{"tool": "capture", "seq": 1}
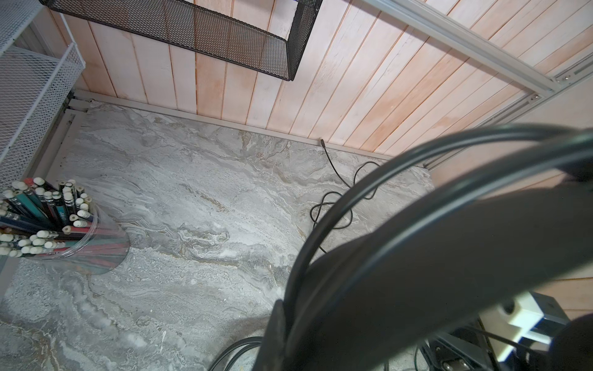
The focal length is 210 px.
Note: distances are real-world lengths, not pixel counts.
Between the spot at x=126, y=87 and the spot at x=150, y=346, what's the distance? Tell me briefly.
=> 21.0 inches
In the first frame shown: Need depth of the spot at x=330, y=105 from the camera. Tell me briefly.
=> Around 23.9 inches.
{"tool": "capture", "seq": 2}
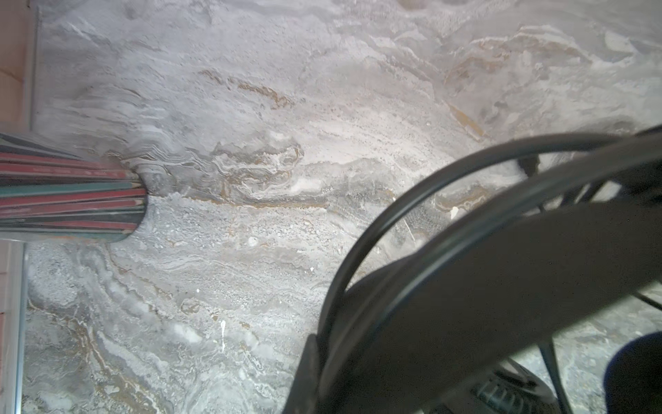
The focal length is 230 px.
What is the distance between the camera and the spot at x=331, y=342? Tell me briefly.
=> The spot at x=331, y=342 sits about 3.1 inches away.
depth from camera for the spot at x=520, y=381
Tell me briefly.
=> Close to 6.2 inches.
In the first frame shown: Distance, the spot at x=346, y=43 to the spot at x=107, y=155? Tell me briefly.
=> Around 22.5 inches, point to point.
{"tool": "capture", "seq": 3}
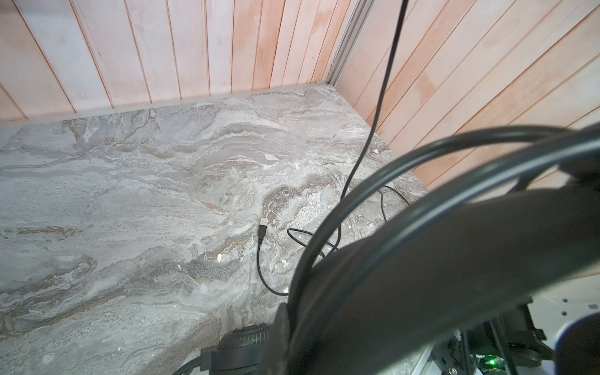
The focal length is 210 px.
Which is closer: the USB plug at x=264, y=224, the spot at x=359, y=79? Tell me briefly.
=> Looks like the USB plug at x=264, y=224.
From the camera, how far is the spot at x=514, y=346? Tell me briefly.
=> 12.9 inches from the camera.
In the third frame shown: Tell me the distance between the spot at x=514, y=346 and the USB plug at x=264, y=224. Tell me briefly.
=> It comes to 17.6 inches.
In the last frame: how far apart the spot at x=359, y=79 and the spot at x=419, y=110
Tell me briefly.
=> Around 9.4 inches.
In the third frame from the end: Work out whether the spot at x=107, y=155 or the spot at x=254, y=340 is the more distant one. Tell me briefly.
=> It would be the spot at x=107, y=155.
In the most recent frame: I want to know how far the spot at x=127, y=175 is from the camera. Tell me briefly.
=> That's 15.4 inches.
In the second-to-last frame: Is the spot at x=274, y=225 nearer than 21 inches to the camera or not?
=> Yes
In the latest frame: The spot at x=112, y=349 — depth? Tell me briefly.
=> 10.7 inches, roughly.
